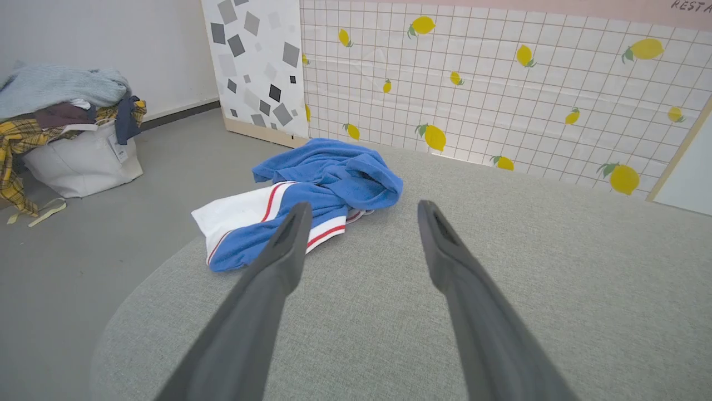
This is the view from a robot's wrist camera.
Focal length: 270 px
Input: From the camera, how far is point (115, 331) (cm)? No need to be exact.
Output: 25
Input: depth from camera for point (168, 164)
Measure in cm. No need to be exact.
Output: 124
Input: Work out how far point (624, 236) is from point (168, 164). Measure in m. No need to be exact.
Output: 1.52
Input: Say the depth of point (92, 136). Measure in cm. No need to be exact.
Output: 92
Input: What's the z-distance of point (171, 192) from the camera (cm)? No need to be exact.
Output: 106
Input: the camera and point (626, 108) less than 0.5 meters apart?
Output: No.
